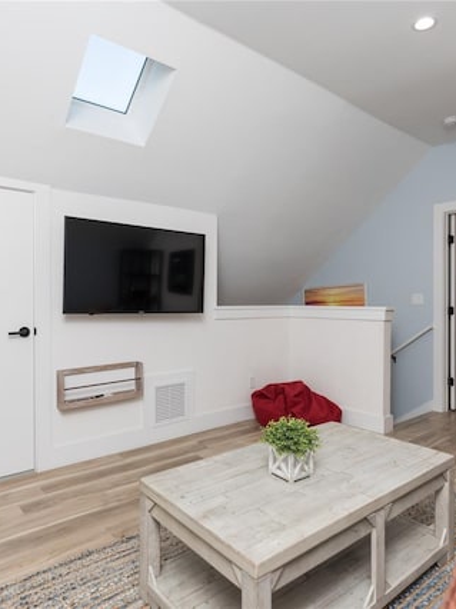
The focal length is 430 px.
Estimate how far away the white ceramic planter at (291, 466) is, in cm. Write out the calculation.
Edge pixels: (268, 464), (314, 464)
Actual size ≈ 18.1 cm
Apparent size = 314 − 268 = 46 px
Distance from the camera = focal length × actual size ÷ apparent size = 430 × 18.1 ÷ 46 = 169.2 cm
